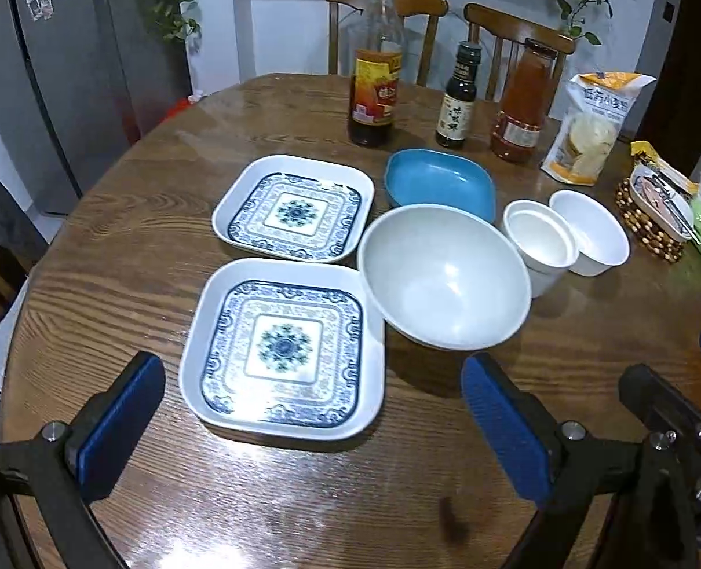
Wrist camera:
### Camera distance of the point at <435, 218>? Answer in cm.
Looking through the camera, the point at <435, 218> is about 30.9 centimeters away.

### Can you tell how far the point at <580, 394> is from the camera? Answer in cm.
Seen from the camera, the point at <580, 394> lies at a depth of 26.9 centimeters.

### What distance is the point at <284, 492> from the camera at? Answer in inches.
The point at <284, 492> is at a depth of 8.4 inches.

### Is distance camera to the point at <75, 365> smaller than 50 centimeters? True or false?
True.

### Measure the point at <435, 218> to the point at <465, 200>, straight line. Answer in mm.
The real-world distance between the point at <435, 218> and the point at <465, 200> is approximately 113 millimeters.

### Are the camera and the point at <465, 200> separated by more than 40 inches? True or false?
False.

